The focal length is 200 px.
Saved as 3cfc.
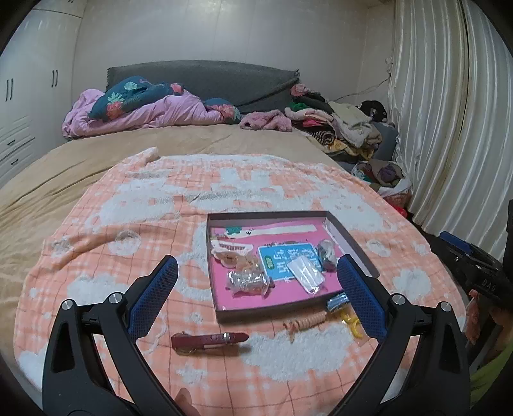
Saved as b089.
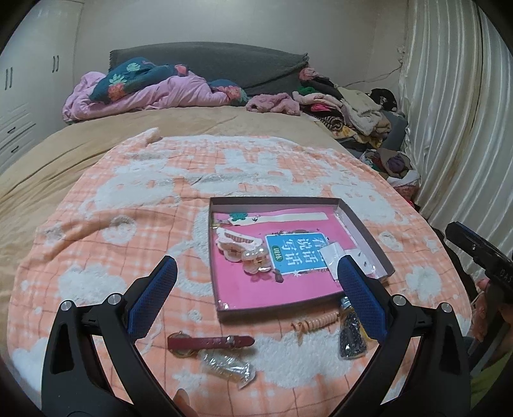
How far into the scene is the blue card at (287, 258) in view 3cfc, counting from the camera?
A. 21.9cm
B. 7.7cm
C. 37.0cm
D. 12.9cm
C.
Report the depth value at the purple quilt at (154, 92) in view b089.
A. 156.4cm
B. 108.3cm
B.
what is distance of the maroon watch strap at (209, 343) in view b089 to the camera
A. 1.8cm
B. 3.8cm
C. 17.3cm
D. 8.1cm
C.
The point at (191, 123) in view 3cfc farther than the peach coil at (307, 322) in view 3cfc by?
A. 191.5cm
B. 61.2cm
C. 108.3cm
C.
